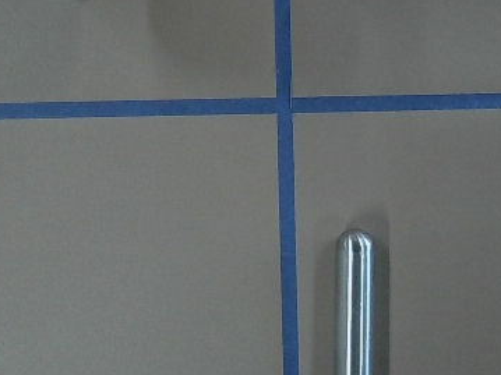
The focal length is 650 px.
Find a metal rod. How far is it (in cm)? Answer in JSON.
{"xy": [356, 244], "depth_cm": 39.1}
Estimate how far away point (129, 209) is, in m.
0.40
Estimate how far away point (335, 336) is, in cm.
39.8
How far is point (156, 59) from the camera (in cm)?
39.5
